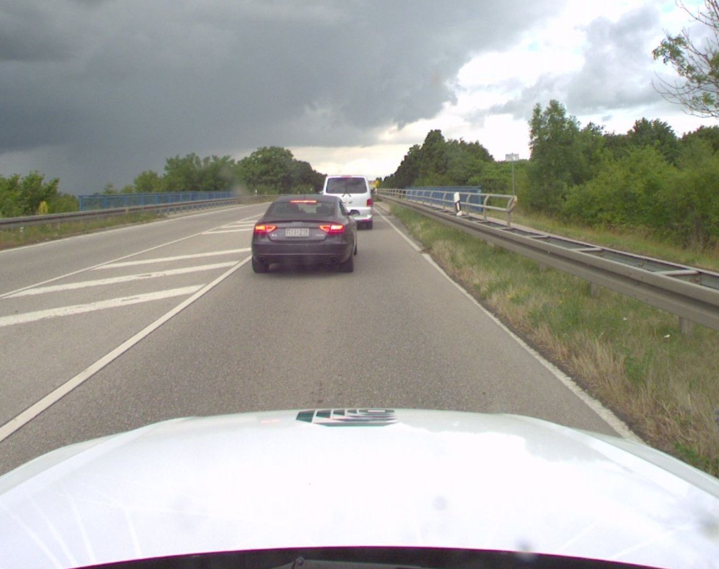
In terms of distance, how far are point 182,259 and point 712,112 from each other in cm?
1089

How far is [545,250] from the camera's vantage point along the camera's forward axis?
8.16 metres

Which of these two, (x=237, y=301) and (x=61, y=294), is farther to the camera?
(x=61, y=294)

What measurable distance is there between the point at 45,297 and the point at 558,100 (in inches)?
858

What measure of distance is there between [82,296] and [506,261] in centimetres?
646

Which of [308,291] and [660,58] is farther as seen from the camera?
[660,58]

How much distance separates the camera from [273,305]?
795 centimetres

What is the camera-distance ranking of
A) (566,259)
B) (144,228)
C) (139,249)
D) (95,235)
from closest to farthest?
(566,259) → (139,249) → (95,235) → (144,228)

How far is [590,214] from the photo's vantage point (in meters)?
19.4

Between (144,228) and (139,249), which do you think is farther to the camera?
(144,228)

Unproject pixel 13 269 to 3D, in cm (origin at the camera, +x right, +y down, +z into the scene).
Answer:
(-685, -32, 1174)

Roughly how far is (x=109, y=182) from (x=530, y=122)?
140ft

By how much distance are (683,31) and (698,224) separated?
538 centimetres

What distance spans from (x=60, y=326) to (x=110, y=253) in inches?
319

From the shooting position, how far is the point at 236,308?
776cm

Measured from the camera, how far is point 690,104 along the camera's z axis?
1117 cm

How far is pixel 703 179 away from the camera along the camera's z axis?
14.0m

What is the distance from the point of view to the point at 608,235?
54.8 ft

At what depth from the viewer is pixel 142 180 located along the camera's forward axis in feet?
181

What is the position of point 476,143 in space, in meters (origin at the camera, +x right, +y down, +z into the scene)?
(15.16, -18.41, 77.62)

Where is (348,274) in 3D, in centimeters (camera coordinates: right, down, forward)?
(-21, -21, 1068)

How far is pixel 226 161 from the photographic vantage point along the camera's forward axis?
60407mm

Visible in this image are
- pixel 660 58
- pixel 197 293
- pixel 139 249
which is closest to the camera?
pixel 197 293
